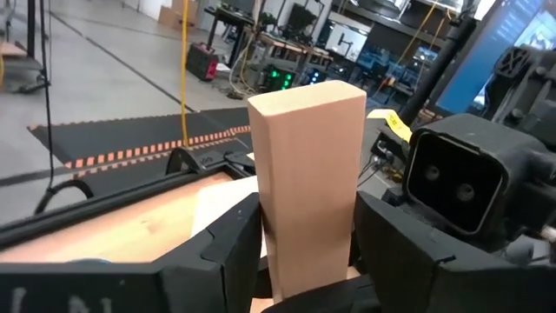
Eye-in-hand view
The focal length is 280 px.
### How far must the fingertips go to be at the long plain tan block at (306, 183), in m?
about 0.025 metres

